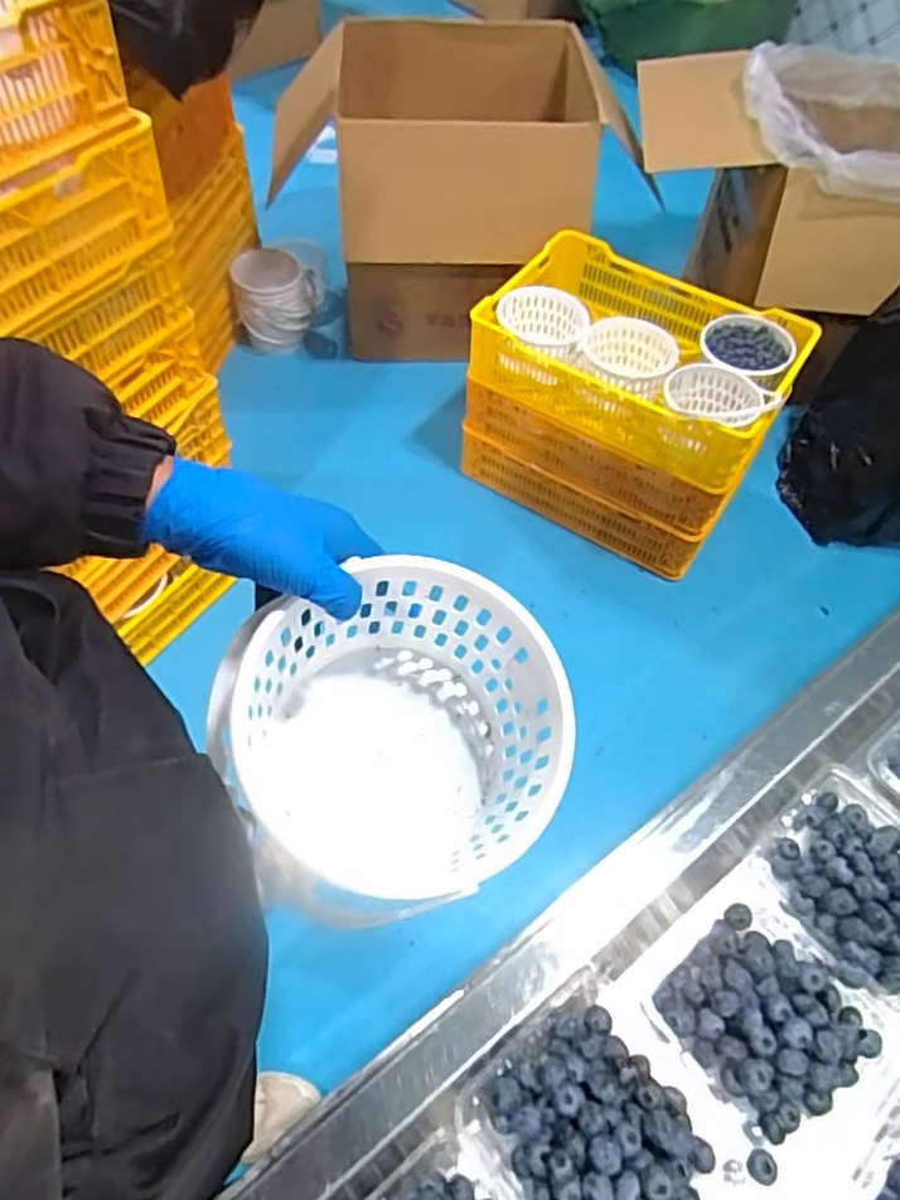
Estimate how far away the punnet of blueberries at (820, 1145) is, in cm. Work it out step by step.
Opposite edges: (754, 860), (754, 1199)
Actual span ~ 19.8 cm
Span in the image = 1199 - 860 = 339 px
Focal length ~ 760 px
Depth = focal length * actual span / span in the image = 760 * 19.8 / 339 = 44.4 cm
